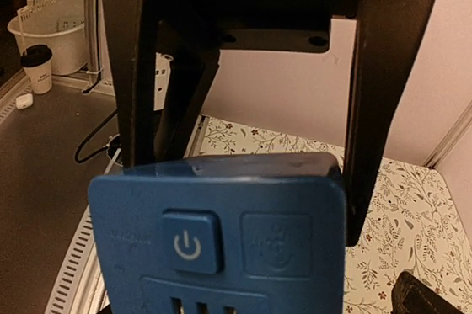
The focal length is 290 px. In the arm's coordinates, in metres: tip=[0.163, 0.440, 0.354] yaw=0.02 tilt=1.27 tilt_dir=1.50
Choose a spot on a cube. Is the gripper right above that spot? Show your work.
Cube: at (220, 258)
Where the gripper would land: (274, 294)
Error right in the picture ≈ -0.023 m
Error up in the picture ≈ -0.010 m (measured parallel to the ground, though from here the point appears above the landing spot)
Picture right, in the arm's axes = (cos(yaw), sin(yaw)) = (cos(0.02), sin(0.02)) = (1.000, 0.020)
Picture up, in the arm's axes = (-sin(yaw), cos(yaw)) = (-0.020, 1.000)
Move = error right × picture right + error up × picture up = -0.023 × (1.000, 0.020) + (-0.010) × (-0.020, 1.000) = (-0.023, -0.010) m
New position = tip + move = (0.163, 0.440) + (-0.023, -0.010) = (0.140, 0.430) m
Distance to move = √((-0.023)² + (-0.010)²) = 0.025 m
Lined up (within 0.02 m)? 0.025 ≥ 0.02, so no
